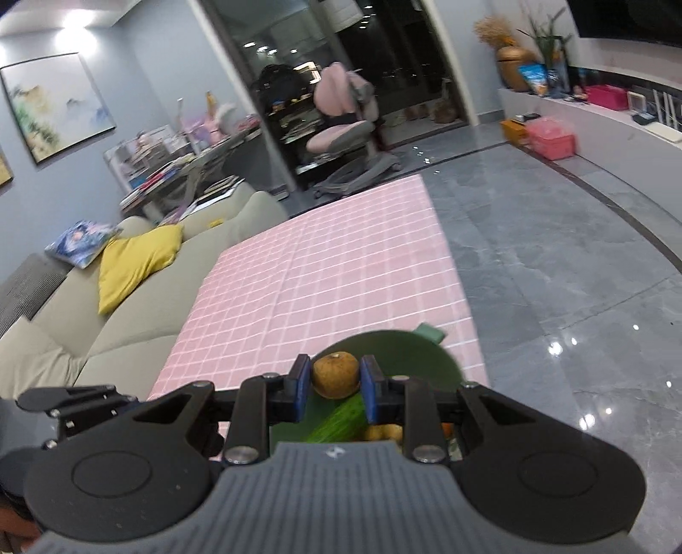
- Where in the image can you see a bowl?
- (409, 354)
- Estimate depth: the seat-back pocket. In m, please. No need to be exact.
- Not visible
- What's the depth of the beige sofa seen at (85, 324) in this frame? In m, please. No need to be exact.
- About 1.03 metres
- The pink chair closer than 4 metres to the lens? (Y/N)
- Y
